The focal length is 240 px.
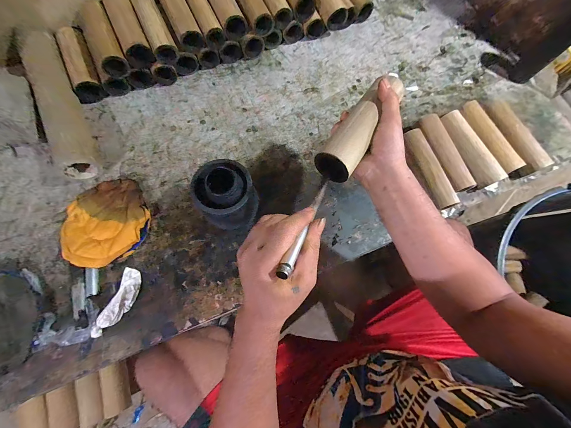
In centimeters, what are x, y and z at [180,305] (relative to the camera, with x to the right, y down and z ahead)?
(-19.0, 16.4, 43.2)

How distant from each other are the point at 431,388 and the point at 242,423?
199mm

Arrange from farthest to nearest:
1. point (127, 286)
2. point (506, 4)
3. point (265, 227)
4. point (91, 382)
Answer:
point (91, 382) → point (506, 4) → point (127, 286) → point (265, 227)

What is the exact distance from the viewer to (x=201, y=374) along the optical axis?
440mm

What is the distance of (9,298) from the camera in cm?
40.9

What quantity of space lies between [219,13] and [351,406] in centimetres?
76.9

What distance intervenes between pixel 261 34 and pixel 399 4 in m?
0.427

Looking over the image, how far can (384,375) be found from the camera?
0.316 metres

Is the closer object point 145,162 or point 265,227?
point 265,227

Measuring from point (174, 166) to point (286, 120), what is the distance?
275 mm

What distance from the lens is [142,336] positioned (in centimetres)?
41.7

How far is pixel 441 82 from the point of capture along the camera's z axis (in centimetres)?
61.4

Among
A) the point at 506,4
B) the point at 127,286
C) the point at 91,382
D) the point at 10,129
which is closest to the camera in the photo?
the point at 127,286

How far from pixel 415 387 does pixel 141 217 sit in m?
0.506

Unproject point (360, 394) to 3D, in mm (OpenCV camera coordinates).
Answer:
(97, 232, 309)

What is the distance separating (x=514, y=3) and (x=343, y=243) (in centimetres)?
75.1

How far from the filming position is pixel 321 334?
0.936m

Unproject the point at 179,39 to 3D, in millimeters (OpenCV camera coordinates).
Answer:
(-232, -382, 527)

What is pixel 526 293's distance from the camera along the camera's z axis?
2.695 ft

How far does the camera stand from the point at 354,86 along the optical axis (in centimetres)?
60.5

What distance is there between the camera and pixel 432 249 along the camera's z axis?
1.021 feet

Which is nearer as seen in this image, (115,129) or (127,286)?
(127,286)

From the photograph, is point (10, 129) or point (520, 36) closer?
point (10, 129)
